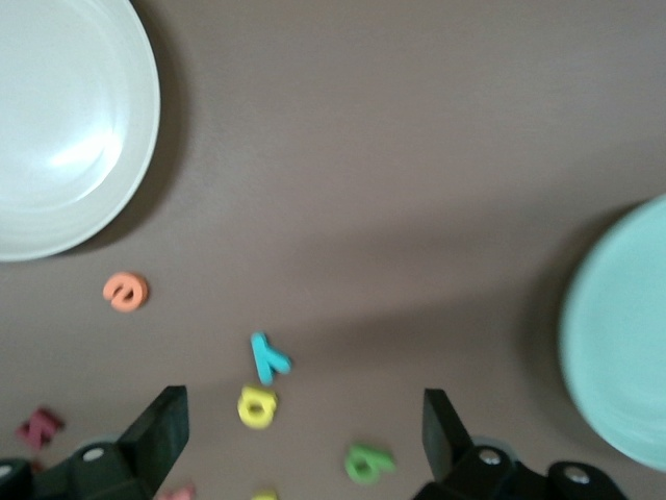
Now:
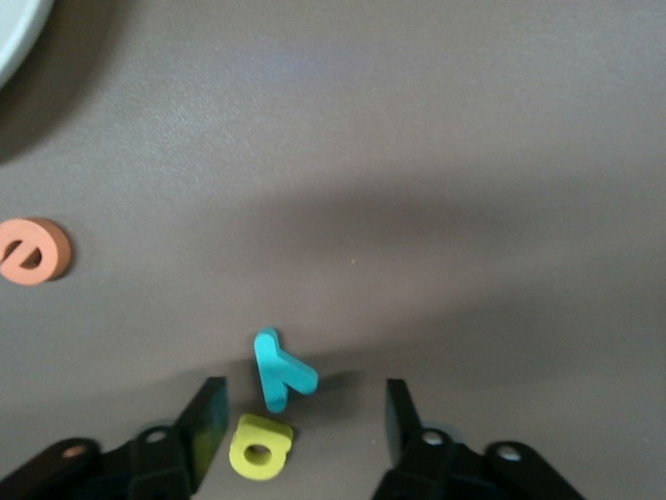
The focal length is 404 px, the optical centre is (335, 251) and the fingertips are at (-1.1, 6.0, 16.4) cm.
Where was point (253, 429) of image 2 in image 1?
[251, 395]
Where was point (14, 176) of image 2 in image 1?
[122, 247]
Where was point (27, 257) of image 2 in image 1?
[126, 295]
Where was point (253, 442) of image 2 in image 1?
[252, 403]
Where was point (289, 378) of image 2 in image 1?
[272, 363]
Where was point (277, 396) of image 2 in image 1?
[266, 374]
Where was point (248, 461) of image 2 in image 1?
[250, 416]
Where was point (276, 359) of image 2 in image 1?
[265, 351]
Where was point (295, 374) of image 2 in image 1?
[276, 361]
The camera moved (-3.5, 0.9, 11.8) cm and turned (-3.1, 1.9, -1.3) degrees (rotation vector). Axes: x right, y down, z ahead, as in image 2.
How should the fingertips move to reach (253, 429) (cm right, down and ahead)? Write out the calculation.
In image 1: (251, 395)
Lens distortion: small
Without the rotation = (251, 395) rotated by (3.1, -1.9, 1.3) degrees = (236, 370)
Disparity in y = 370 − 429 = -59 px
Pixels from centre = 370 − 251 = 119 px
Depth = (focal length × move down − pixels from centre × move ahead) / disparity = (404 × 0.9 − 119 × 11.8) / (-59) = (363.6 − 1404.2) / (-59) = -1040.6 / (-59) = 17.6 cm
Right of the camera = (x − centre x) × depth / focal length = (253 − 335) × 17.6 / 404 = -3.6 cm
Down from the camera = (y − centre y) × depth / focal length = (429 − 251) × 17.6 / 404 = 7.8 cm
Offset = (right, down, depth) − fingertips = (-3.6, 7.8, 17.6) − (-1.1, 6.0, 16.4) = (-2.5, 1.8, 1.2) cm
Between the fingers? no
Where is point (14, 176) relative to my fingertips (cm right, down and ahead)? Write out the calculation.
In image 1: (122, 247)
Lens distortion: small
Without the rotation = (122, 247) rotated by (3.1, -1.9, 1.3) degrees = (104, 220)
Disparity in x = 104 − 14 = 90 px
Pixels from centre = 104 − 335 = -231 px
Depth = (focal length × move right − pixels from centre × move ahead) / disparity = (404 × (-3.5) − (-231) × 11.8) / 90 = (-1414 − (-2725.8)) / 90 = 1311.8 / 90 = 14.6 cm
Right of the camera ≈ -11.8 cm
Down from the camera ≈ -2.8 cm
Offset = (right, down, depth) − fingertips = (-11.8, -2.8, 14.6) − (-1.1, 6.0, 16.4) = (-10.7, -8.8, -1.8) cm
Between the fingers? no
